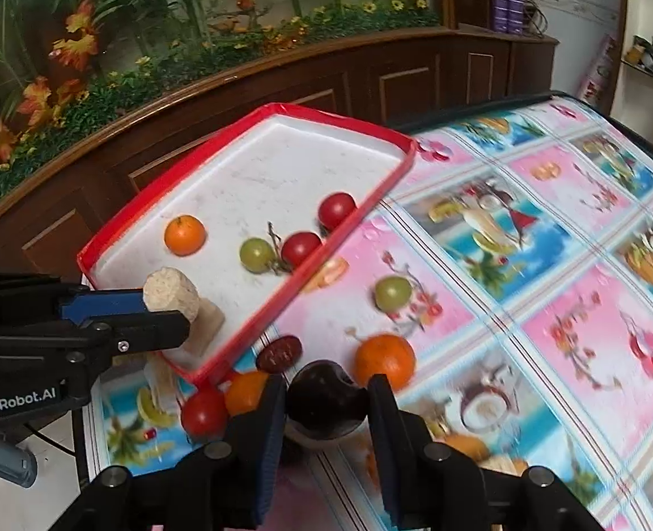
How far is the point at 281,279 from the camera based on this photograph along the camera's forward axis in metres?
0.257

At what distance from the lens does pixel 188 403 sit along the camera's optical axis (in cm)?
17.7

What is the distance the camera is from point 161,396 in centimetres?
20.4

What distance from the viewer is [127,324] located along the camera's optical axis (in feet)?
0.440

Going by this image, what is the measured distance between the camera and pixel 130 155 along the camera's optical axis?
2.625ft

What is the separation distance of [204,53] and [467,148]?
80.6 cm

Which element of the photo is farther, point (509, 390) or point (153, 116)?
point (153, 116)

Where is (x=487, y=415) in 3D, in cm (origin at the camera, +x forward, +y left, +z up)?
(17.3, -9.4, -8.5)

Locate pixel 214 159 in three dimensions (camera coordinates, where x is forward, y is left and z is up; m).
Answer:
(0.363, 0.123, 0.120)

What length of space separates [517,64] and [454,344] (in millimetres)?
1423

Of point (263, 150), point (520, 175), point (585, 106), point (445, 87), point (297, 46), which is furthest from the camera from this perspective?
point (445, 87)

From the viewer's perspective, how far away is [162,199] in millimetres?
329

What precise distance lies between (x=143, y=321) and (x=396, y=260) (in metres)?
0.185

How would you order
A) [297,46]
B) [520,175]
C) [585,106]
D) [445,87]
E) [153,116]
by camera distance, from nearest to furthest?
[520,175]
[585,106]
[153,116]
[297,46]
[445,87]

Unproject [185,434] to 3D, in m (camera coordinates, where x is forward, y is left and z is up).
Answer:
(0.186, 0.088, -0.103)

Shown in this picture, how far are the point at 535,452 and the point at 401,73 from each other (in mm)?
1220

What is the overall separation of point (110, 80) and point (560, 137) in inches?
39.70

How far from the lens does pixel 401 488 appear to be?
0.062 meters

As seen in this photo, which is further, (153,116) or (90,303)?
(153,116)

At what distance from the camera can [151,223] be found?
12.66 inches

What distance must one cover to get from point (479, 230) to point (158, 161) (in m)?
0.872

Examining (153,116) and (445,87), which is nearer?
(153,116)

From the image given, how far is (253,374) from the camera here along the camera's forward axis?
183 millimetres
